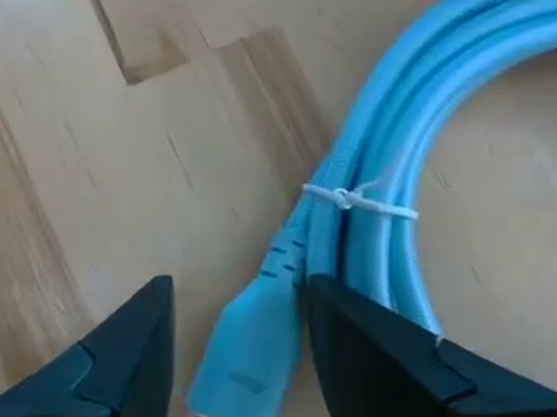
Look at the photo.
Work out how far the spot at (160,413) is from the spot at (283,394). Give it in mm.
31
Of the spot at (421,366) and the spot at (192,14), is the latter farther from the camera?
Yep.
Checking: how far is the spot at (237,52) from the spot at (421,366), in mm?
85
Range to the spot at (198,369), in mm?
104
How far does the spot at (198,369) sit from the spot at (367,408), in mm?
36
